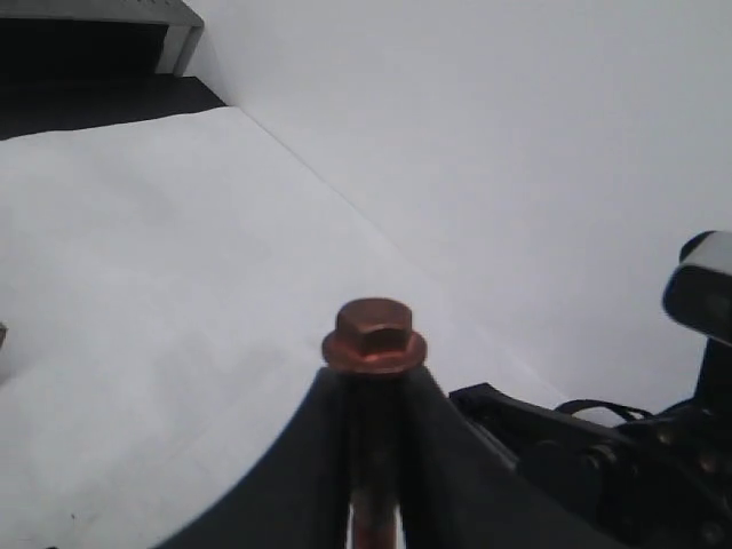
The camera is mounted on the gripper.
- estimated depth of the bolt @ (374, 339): 10.2 centimetres.
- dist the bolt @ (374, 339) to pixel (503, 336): 57.6 centimetres.
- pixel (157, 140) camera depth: 60.6 centimetres.
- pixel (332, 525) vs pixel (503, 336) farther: Pixel (503, 336).
